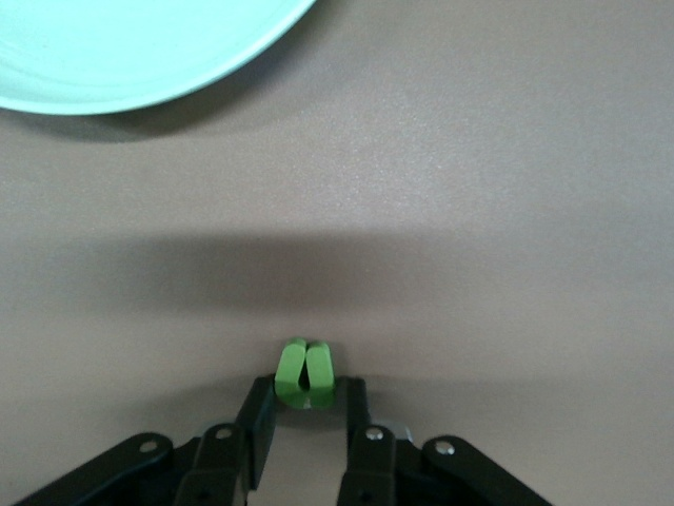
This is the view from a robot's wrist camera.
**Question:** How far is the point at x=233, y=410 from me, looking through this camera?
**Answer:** Somewhere near 16.1 centimeters.

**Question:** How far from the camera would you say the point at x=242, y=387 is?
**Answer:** The depth is 16.0 centimeters.

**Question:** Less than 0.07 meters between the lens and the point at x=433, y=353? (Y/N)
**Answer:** N

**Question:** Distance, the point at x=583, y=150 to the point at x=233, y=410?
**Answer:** approx 16.9 centimeters

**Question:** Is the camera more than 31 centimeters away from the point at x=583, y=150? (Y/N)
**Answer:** N

